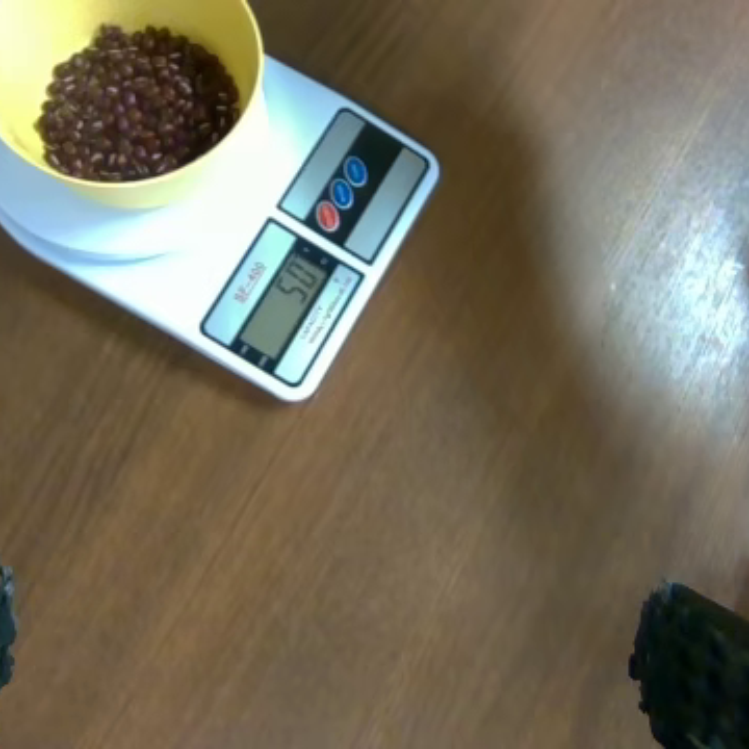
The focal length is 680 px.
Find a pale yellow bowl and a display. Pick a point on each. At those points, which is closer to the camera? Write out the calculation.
Pale yellow bowl: pixel (32, 32), depth ≈ 29.9 cm
Display: pixel (290, 294), depth ≈ 33.1 cm
Depths: 29.9 < 33.1
Closer to the camera: pale yellow bowl
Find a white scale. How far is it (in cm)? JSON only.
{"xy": [244, 267], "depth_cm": 32.9}
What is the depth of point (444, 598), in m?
0.323
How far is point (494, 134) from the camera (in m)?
0.379
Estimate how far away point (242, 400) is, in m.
0.337
